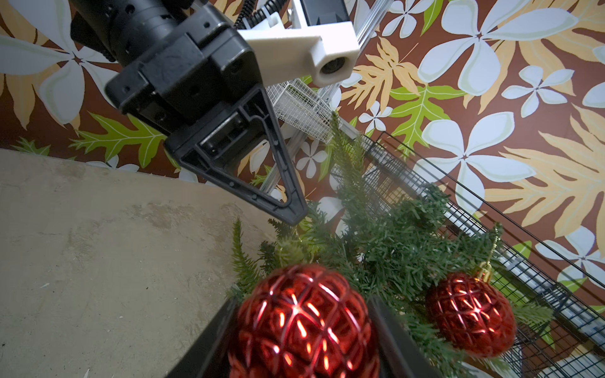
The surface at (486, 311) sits 15 cm from the camera.
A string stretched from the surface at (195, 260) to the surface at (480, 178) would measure 64 cm.
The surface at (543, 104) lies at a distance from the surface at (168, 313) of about 79 cm.
